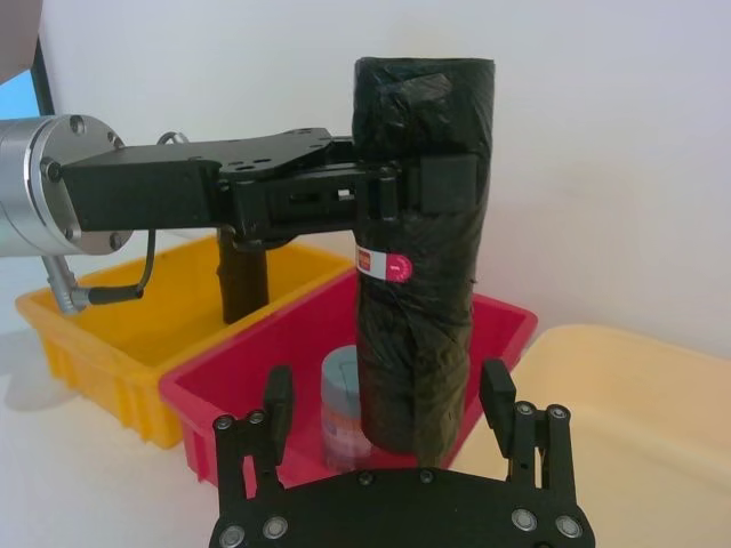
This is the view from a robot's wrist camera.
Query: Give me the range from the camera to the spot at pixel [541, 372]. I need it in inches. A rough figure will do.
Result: 13 in
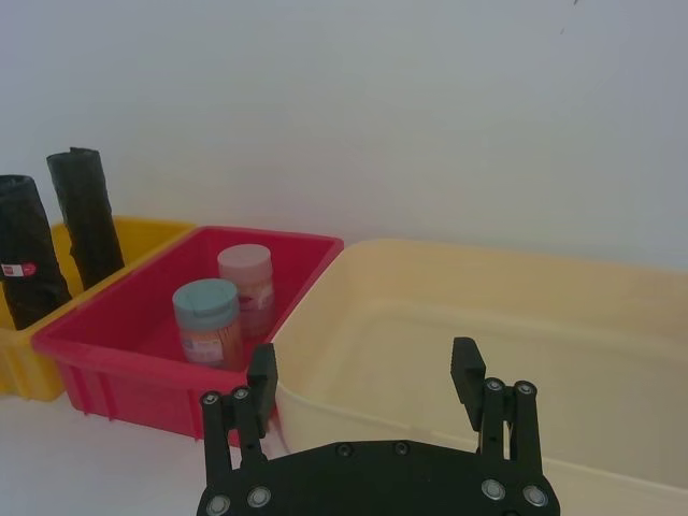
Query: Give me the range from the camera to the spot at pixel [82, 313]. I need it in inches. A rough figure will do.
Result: 13 in
